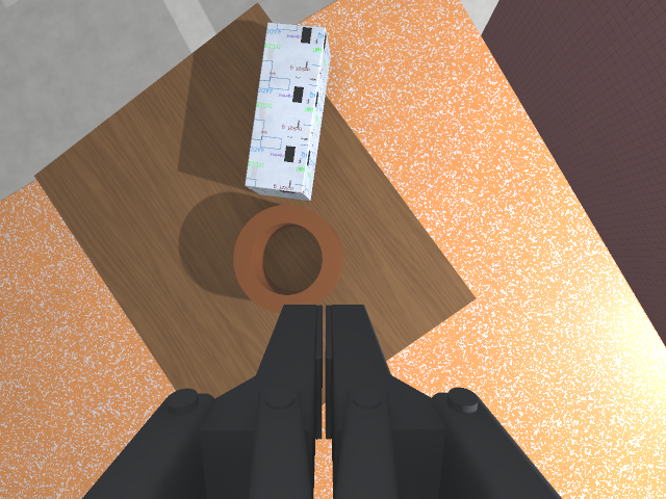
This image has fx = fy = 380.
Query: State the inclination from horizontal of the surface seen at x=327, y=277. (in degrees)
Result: roughly 0 deg
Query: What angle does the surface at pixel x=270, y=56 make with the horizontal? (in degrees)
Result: roughly 0 deg
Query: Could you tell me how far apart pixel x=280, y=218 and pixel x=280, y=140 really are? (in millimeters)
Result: roughly 80 millimetres
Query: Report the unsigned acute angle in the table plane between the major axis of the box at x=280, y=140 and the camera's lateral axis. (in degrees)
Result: roughly 82 deg
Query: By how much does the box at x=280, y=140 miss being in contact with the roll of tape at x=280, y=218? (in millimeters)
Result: roughly 13 millimetres
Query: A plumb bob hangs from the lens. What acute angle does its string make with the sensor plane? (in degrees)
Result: roughly 85 deg
